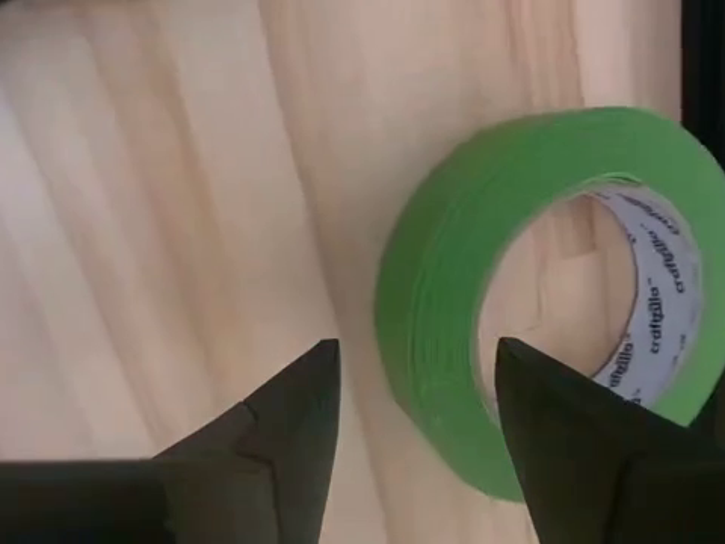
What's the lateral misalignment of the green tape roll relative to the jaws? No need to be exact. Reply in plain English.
About 5 cm right.
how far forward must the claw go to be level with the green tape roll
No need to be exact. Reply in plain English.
Roughly 4 cm ahead of the tips.
